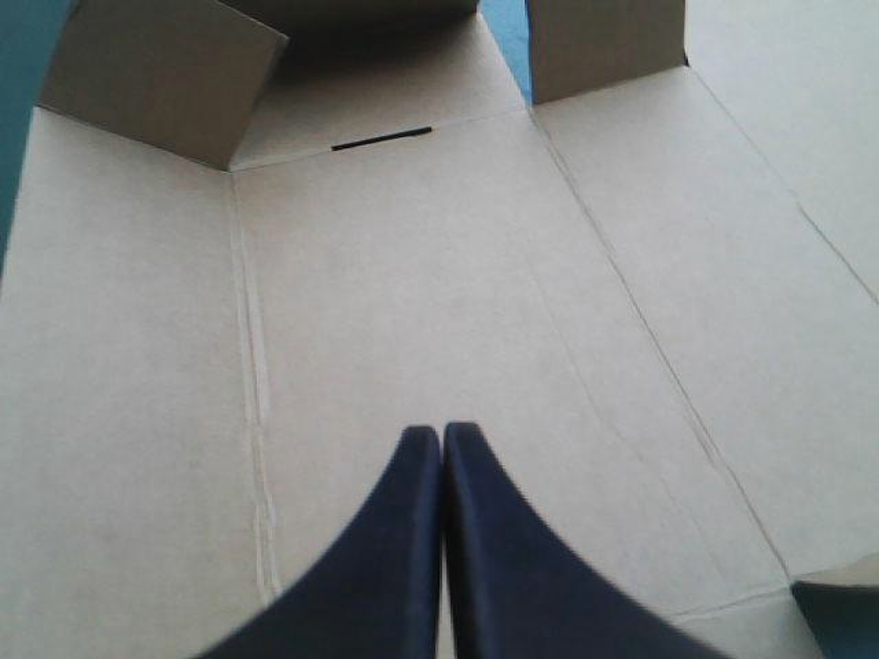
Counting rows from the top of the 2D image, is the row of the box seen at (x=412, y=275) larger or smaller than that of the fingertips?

The row number is smaller for the box seen at (x=412, y=275).

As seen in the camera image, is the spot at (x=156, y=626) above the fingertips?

No.

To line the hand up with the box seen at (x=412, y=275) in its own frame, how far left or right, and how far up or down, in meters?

You'd move 0.010 meters left and 0.040 meters down.

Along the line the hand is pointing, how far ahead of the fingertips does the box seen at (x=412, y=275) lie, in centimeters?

It's 22.3 centimeters.

